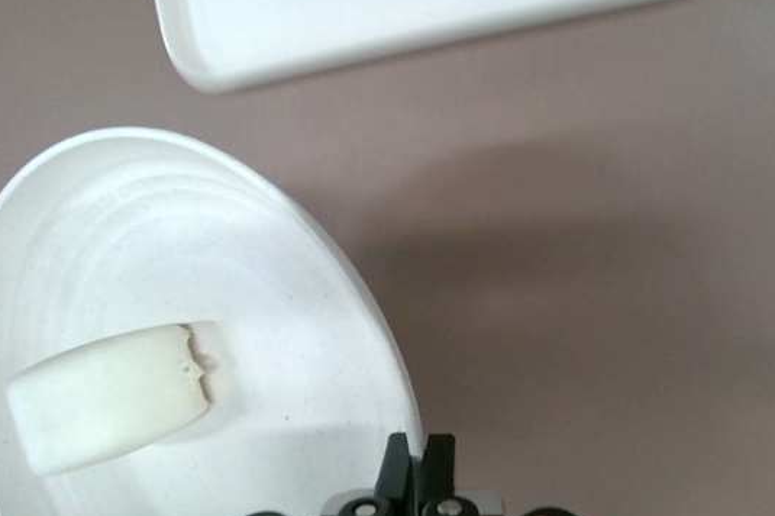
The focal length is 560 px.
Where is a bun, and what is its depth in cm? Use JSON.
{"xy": [112, 399], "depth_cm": 17.7}
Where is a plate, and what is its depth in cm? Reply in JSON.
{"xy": [209, 271], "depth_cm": 18.1}
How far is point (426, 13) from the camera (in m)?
0.267
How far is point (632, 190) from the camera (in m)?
0.256
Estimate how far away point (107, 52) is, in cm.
35.0
